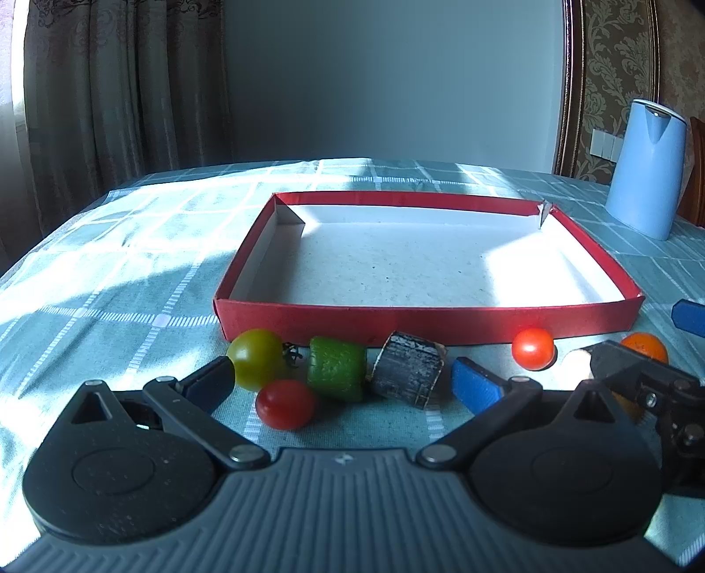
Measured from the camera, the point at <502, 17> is 73 centimetres away.
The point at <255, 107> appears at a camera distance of 112 centimetres.
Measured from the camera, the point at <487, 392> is 10 centimetres away.
